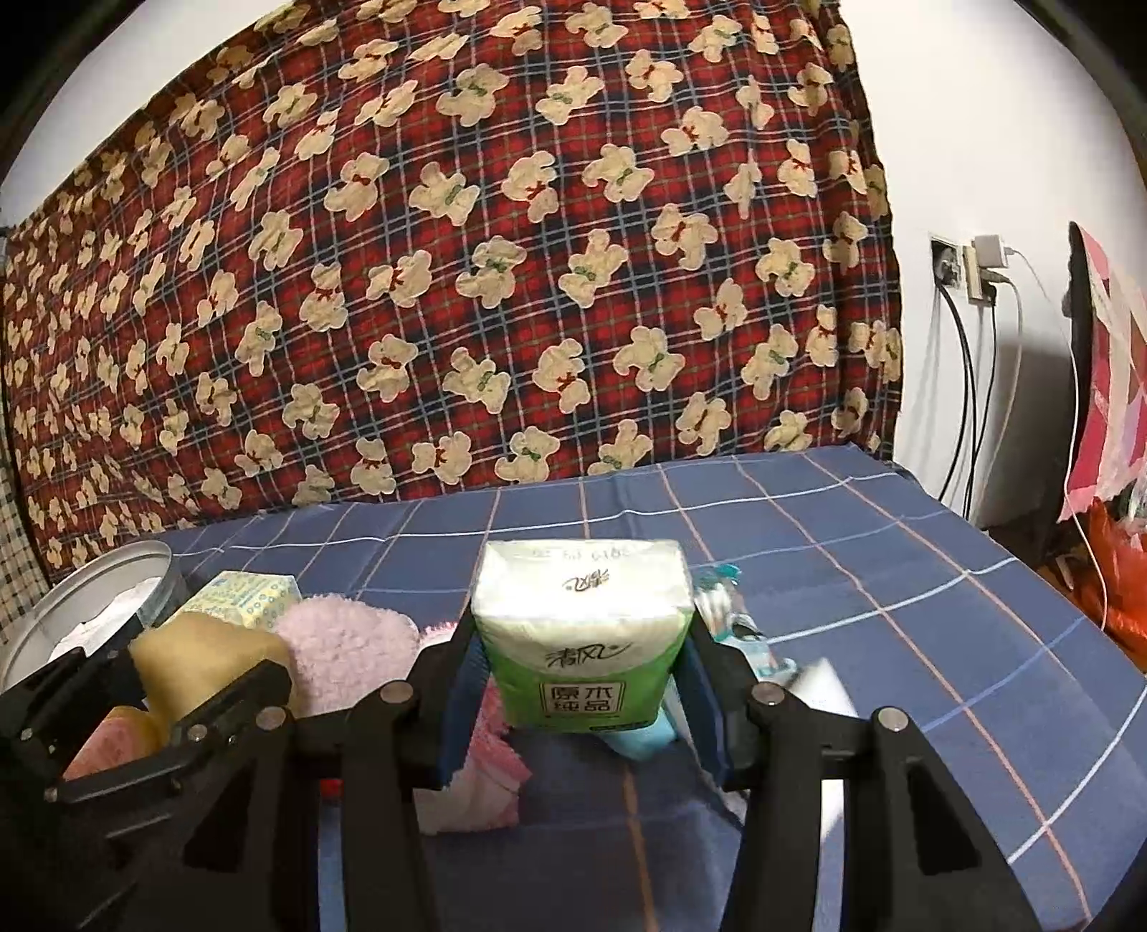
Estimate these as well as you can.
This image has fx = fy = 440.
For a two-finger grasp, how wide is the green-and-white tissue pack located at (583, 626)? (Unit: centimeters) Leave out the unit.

4.6

